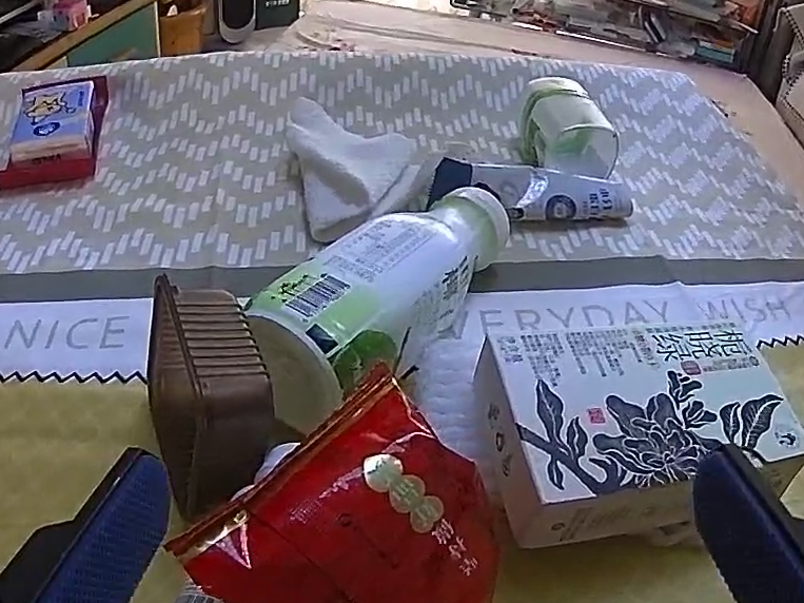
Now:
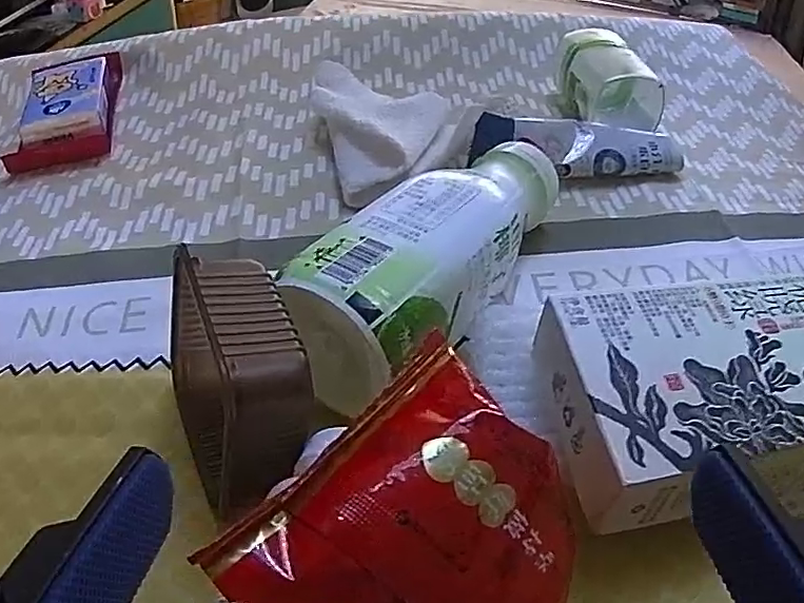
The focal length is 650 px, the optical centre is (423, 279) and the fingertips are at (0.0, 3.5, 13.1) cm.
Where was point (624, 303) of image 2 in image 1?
[556, 343]
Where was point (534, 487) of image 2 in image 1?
[460, 502]
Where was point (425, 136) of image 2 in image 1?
[389, 176]
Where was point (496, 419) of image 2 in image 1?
[429, 441]
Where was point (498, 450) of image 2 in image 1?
[430, 468]
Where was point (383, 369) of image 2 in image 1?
[335, 393]
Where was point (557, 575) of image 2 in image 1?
[481, 579]
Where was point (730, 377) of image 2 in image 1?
[649, 413]
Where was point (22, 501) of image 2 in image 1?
[11, 501]
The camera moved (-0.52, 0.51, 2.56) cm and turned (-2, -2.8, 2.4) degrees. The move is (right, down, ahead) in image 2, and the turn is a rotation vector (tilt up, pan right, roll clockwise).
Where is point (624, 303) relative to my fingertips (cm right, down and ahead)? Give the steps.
In image 1: (556, 343)
Lens distortion: too large to triangulate
Depth by eye ≈ 20.4 cm
Right of the camera ≈ 6.5 cm
Down from the camera ≈ 0.8 cm
From the fingertips = (right, down, depth) - fingertips = (6.5, 0.8, 20.4) - (0.0, 3.5, 13.1) = (6.5, -2.7, 7.3) cm
Is that point where the fingertips would close? no
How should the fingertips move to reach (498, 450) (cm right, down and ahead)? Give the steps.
In image 1: (430, 468)
Lens distortion: too large to triangulate
Depth by eye ≈ 13.9 cm
Right of the camera ≈ 1.7 cm
Down from the camera ≈ 3.8 cm
From the fingertips = (right, down, depth) - fingertips = (1.7, 3.8, 13.9) - (0.0, 3.5, 13.1) = (1.7, 0.3, 0.8) cm
Is that point where the fingertips would close? maybe
